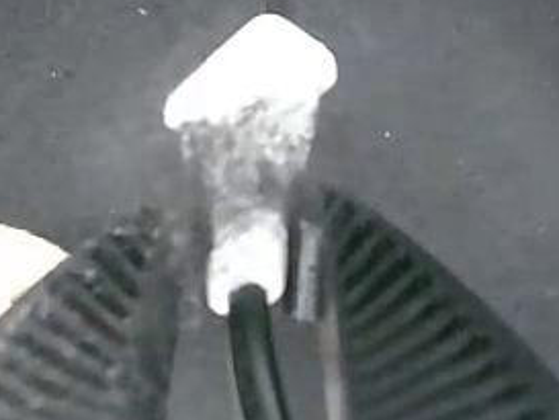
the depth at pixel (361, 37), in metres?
0.214 metres
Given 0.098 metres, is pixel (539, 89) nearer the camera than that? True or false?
false
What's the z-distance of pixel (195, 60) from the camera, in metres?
0.217 metres
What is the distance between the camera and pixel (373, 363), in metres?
0.100 metres
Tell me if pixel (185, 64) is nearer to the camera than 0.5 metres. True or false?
true
